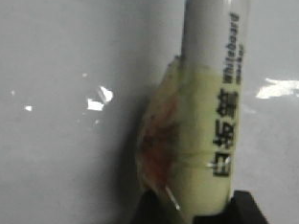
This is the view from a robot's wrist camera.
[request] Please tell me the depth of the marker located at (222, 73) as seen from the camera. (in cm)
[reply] 9 cm
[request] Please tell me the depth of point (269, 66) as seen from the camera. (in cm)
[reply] 14 cm
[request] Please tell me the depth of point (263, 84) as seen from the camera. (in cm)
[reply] 14 cm
